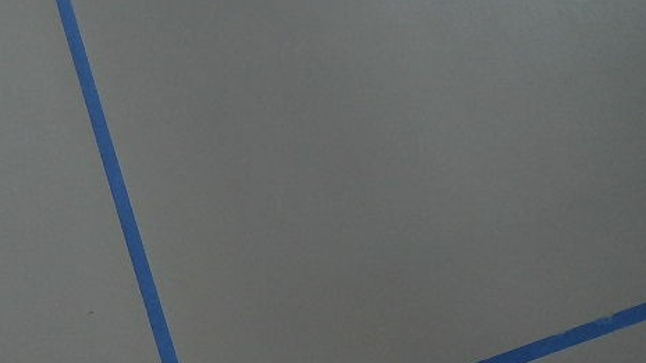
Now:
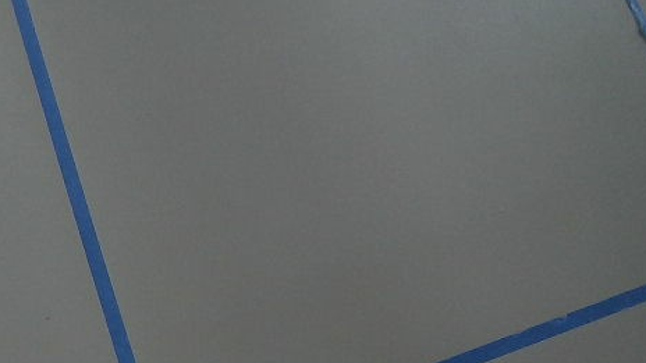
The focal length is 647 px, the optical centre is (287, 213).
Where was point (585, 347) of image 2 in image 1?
[630, 348]
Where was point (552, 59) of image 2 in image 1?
[596, 55]
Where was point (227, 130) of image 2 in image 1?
[267, 127]
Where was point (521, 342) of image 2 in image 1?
[564, 343]
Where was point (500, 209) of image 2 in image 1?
[543, 207]
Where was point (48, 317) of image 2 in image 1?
[91, 312]
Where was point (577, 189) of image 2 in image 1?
[622, 188]
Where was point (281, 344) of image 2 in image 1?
[321, 341]
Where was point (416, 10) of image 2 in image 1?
[458, 7]
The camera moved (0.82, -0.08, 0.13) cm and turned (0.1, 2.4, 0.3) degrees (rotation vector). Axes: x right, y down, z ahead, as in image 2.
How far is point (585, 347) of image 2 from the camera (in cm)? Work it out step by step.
Match in image 1: (630, 348)
Lens distortion: small
With the camera's turn undone = (630, 348) rotated by (-0.1, -2.4, -0.3) degrees = (597, 345)
Disparity in x = 597 − 585 = 12 px
Pixels from centre = 597 − 287 = 310 px
Depth = (focal length × move right − pixels from centre × move ahead) ÷ disparity = (647 × 0.82 − 310 × 0.13) ÷ 12 = (530.54 − 40.3) ÷ 12 = 490.24 ÷ 12 = 40.9 cm
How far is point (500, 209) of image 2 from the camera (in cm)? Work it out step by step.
Match in image 1: (543, 207)
Lens distortion: small
With the camera's turn undone = (543, 207) rotated by (-0.1, -2.4, -0.3) degrees = (512, 207)
Disparity in x = 512 − 500 = 12 px
Pixels from centre = 512 − 287 = 225 px
Depth = (focal length × move right − pixels from centre × move ahead) ÷ disparity = (647 × 0.82 − 225 × 0.13) ÷ 12 = (530.54 − 29.25) ÷ 12 = 501.29 ÷ 12 = 41.8 cm
